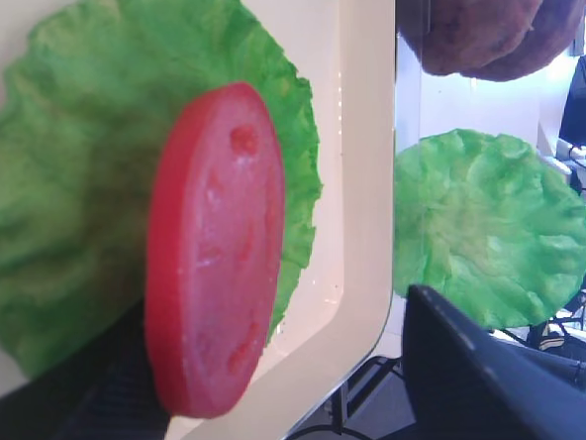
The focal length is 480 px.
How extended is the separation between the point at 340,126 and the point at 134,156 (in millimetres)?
132

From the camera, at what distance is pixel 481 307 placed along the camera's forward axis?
0.943ft

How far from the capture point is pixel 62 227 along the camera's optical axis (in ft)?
0.363

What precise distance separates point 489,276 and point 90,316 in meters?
0.227

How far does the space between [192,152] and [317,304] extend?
0.555ft

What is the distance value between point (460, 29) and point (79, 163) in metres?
0.175

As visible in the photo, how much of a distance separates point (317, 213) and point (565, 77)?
100.6cm

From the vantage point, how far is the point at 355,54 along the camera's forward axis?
0.224 m

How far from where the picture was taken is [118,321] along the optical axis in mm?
97

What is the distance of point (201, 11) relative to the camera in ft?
0.432

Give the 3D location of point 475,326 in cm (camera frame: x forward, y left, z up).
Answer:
(9.8, -3.6, -2.1)

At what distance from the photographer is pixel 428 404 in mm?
105

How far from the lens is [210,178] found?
0.093 meters

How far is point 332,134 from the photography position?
23.1cm

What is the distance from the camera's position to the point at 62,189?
4.31 inches

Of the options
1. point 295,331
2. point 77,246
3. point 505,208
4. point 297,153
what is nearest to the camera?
point 77,246

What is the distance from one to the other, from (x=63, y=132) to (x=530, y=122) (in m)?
0.575

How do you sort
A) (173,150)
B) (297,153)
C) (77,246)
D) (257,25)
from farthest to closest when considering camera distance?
(297,153) → (257,25) → (77,246) → (173,150)

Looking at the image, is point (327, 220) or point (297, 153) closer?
point (297, 153)

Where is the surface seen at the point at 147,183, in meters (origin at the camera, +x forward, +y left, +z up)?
(0.129, 0.039, 0.010)

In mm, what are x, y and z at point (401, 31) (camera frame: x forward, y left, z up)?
(241, -55, 95)

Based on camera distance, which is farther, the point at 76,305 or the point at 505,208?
the point at 505,208

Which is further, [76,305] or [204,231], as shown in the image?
[76,305]
